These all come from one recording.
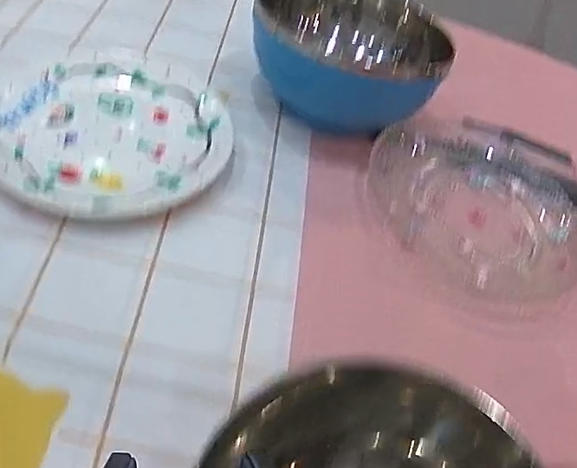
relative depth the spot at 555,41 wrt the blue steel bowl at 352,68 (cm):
123.2
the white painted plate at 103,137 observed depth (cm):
35.1
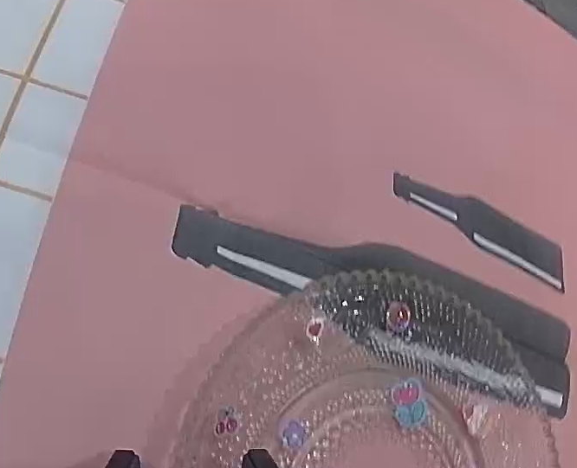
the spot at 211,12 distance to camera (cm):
23.4
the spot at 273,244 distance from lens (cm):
20.6
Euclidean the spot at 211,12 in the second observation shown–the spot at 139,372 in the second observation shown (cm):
13.9
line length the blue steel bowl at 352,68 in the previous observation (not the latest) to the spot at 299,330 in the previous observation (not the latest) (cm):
14.9
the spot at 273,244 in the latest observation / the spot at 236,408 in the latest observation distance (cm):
5.5
